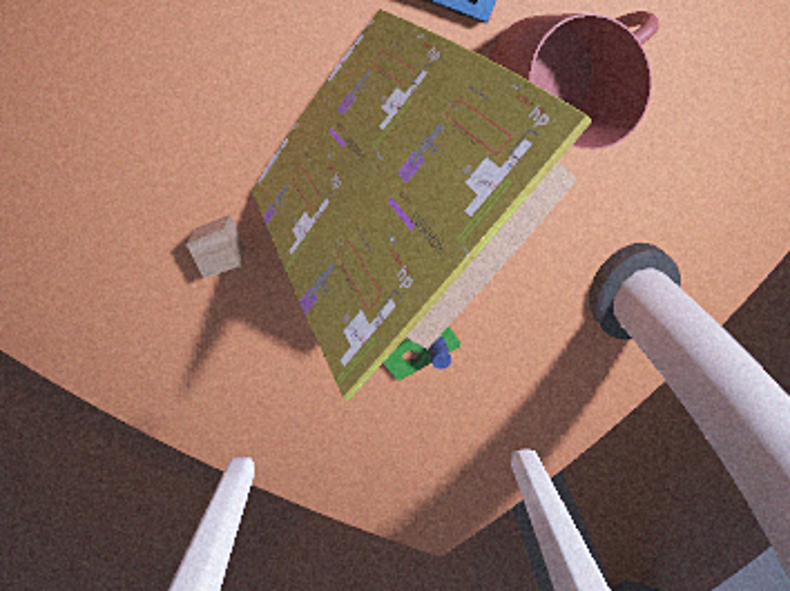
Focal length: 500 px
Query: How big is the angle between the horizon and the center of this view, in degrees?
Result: ~60°
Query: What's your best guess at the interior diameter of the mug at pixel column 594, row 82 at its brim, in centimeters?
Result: ~7.9 cm
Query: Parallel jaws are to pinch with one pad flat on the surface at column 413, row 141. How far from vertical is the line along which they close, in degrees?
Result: ~68°
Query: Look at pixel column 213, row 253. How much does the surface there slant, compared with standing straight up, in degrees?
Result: ~90°
